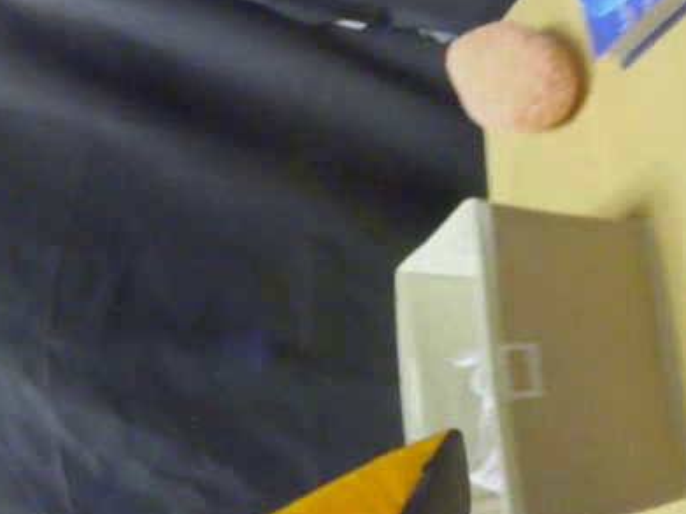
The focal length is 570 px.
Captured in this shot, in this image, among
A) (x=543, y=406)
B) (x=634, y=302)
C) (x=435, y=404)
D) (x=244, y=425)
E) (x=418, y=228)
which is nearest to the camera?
(x=543, y=406)

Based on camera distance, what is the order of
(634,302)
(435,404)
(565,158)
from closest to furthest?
(634,302)
(435,404)
(565,158)

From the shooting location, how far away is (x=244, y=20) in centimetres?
94.2

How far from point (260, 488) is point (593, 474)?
0.531 m

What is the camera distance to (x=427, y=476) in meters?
0.127

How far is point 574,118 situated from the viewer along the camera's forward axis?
22.86 inches

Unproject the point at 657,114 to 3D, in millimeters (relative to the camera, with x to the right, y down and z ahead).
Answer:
(277, -152, 450)

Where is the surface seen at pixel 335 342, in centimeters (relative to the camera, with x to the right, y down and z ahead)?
(-1.5, 14.1, 84.4)

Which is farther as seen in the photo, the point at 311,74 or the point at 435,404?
the point at 311,74

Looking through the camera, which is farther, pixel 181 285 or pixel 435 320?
pixel 181 285

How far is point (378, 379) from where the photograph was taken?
0.836 metres

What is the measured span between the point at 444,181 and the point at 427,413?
2.006 feet

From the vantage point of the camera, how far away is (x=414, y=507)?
0.114 metres

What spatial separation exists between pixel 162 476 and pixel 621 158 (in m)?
0.751

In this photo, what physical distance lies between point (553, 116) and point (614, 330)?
29.4 cm

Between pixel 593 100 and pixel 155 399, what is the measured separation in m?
0.714

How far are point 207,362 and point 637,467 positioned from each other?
59.1cm

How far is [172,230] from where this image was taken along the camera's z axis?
0.845 m

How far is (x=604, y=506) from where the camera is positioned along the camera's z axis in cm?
35.5

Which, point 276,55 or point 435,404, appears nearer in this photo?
point 435,404

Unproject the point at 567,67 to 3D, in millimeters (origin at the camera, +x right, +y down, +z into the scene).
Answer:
(232, -240, 563)

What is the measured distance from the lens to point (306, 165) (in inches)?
36.70

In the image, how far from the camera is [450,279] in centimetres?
56.2
